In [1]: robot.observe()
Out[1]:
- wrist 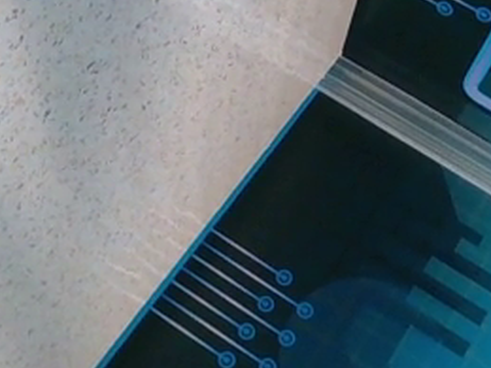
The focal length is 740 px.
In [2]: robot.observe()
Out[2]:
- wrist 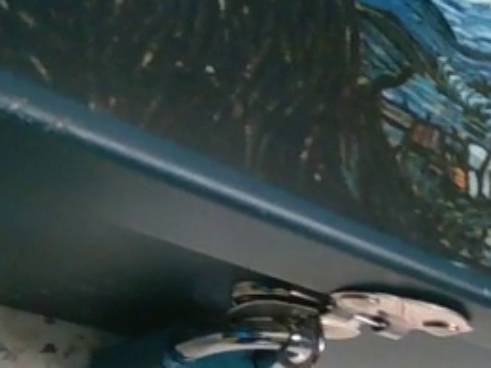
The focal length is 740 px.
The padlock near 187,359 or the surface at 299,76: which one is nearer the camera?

the surface at 299,76

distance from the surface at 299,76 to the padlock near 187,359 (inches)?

2.1 inches

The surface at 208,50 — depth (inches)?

2.9 inches

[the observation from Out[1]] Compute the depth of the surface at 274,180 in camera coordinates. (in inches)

34.5 inches

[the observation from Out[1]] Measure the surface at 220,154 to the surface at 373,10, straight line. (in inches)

11.3 inches

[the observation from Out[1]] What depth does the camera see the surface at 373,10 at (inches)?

32.4 inches

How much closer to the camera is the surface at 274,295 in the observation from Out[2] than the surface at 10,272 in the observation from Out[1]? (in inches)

12.1 inches

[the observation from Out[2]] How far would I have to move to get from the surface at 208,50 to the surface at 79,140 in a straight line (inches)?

0.7 inches

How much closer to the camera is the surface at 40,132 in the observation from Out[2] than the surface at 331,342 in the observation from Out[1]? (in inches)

28.7 inches

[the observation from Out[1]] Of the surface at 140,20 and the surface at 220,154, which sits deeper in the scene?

the surface at 220,154

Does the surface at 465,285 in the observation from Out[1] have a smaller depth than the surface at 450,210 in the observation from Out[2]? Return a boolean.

false

